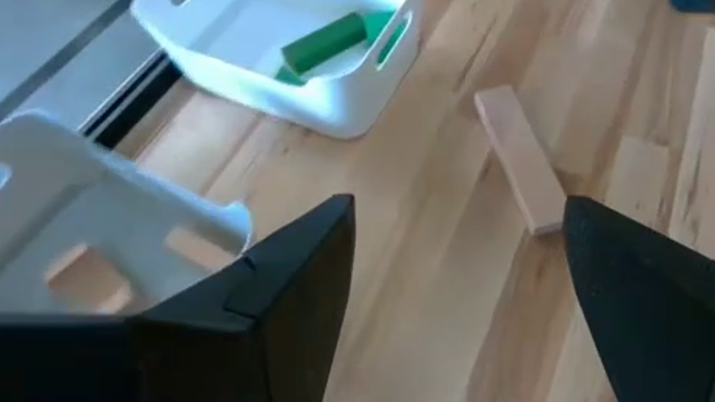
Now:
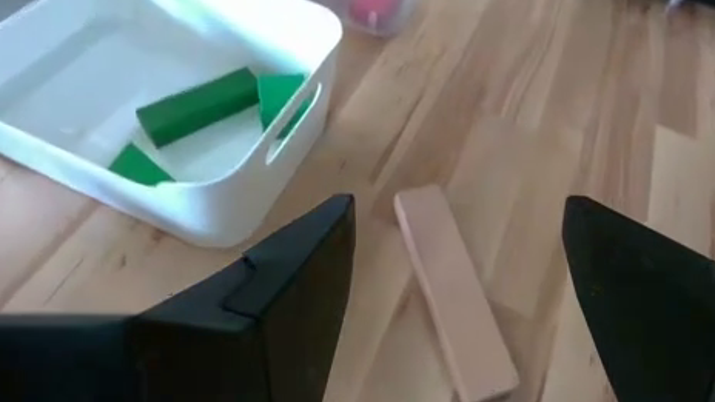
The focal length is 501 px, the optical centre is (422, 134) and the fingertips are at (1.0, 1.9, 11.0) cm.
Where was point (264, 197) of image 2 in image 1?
[378, 98]
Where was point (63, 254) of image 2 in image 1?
[246, 148]
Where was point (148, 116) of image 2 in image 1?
[290, 52]
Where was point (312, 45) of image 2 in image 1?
out of view
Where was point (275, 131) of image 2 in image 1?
[379, 46]
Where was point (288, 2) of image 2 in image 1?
out of view
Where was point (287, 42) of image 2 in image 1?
out of view
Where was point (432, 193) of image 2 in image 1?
[505, 91]
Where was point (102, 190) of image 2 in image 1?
[268, 100]
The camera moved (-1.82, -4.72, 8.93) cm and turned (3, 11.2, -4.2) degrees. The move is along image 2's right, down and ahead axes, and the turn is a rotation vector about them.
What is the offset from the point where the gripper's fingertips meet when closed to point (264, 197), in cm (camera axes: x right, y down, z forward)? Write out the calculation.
Same point in image 1: (378, 98)
Lens distortion: small
With the camera's turn undone = (378, 98) rotated by (-3, -11.2, 4.2) degrees = (279, 117)
Disparity in y = 117 − 197 = -80 px
Pixels from centre = 117 − 134 = -17 px
Depth = (focal length × move down − pixels from centre × move ahead) ÷ disparity = (501 × (-4.72) − (-17) × 8.93) ÷ (-80) = (-2364.72 − (-151.81)) ÷ (-80) = -2212.91 ÷ (-80) = 27.7 cm
Right of the camera = (x − centre x) × depth ÷ focal length = (264 − 422) × 27.7 ÷ 501 = -8.7 cm
Down from the camera = (y − centre y) × depth ÷ focal length = (197 − 134) × 27.7 ÷ 501 = 3.5 cm
Offset = (right, down, depth) − fingertips = (-8.7, 3.5, 27.7) − (1.0, 1.9, 11.0) = (-9.7, 1.6, 16.7) cm
Between the fingers? no
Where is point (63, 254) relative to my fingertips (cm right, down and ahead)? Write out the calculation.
Same point in image 1: (246, 148)
Lens distortion: small
With the camera's turn undone = (246, 148) rotated by (-3, -11.2, 4.2) degrees = (124, 159)
Disparity in y = 159 − 254 = -95 px
Pixels from centre = 159 − 134 = 25 px
Depth = (focal length × move down − pixels from centre × move ahead) ÷ disparity = (501 × (-4.72) − 25 × 8.93) ÷ (-95) = (-2364.72 − 223.25) ÷ (-95) = -2587.97 ÷ (-95) = 27.2 cm
Right of the camera ≈ -19.7 cm
Down from the camera ≈ 6.6 cm
Offset = (right, down, depth) − fingertips = (-19.7, 6.6, 27.2) − (1.0, 1.9, 11.0) = (-20.7, 4.7, 16.2) cm
Between the fingers? no
